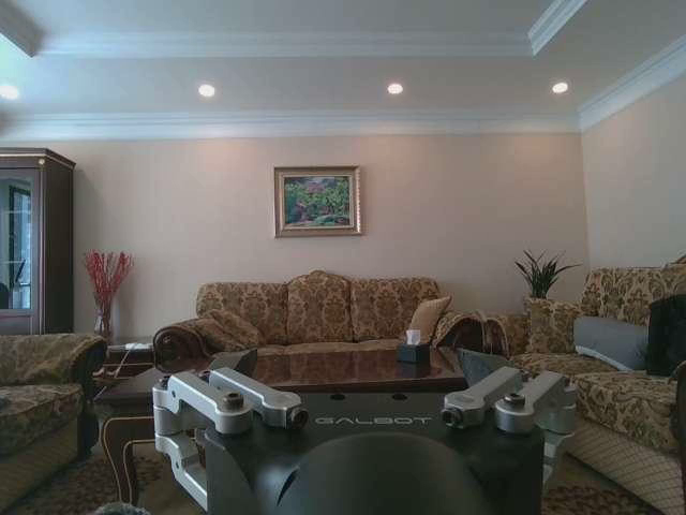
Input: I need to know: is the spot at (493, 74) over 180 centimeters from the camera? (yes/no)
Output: yes
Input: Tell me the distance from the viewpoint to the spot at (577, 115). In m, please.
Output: 4.103 meters
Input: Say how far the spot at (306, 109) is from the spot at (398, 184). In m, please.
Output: 1.103 meters
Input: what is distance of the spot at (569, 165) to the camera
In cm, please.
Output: 408.4 centimeters
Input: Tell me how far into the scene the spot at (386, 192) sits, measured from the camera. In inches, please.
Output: 156.1 inches
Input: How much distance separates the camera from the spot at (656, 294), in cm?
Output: 224.4 centimeters
